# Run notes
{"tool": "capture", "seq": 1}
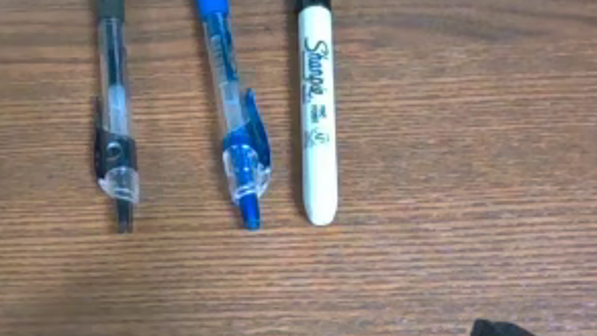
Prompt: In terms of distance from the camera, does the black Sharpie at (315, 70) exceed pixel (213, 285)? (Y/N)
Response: Y.

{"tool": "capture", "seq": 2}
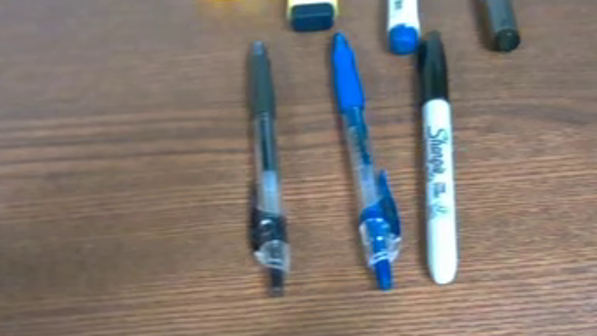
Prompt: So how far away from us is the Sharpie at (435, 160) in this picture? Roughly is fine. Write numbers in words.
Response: Twenty-three centimetres.

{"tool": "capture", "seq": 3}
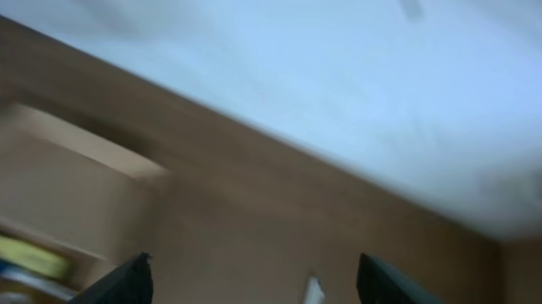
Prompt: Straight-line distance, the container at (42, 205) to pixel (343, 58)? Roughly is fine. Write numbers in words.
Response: Forty centimetres.

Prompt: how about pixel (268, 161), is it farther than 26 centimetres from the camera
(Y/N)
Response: Y.

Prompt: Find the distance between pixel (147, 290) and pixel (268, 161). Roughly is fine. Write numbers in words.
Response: Forty-nine centimetres.

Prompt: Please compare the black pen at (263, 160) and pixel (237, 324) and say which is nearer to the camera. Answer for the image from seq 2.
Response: Pixel (237, 324).

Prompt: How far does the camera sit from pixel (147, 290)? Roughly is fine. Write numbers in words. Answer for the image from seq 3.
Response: Nine centimetres.

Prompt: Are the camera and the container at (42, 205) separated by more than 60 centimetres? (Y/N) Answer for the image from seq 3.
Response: N.

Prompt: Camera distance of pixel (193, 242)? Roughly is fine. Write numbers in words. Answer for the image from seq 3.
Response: Forty-seven centimetres.

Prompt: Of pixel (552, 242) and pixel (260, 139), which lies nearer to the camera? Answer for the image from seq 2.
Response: Pixel (552, 242).

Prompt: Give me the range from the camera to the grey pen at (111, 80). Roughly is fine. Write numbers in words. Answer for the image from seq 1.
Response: Twenty-three centimetres.

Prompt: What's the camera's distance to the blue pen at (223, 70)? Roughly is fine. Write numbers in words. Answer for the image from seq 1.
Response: Twenty-four centimetres.

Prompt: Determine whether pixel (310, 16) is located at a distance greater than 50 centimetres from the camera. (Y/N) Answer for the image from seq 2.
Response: N.

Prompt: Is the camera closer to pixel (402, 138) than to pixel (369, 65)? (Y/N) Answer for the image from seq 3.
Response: N.

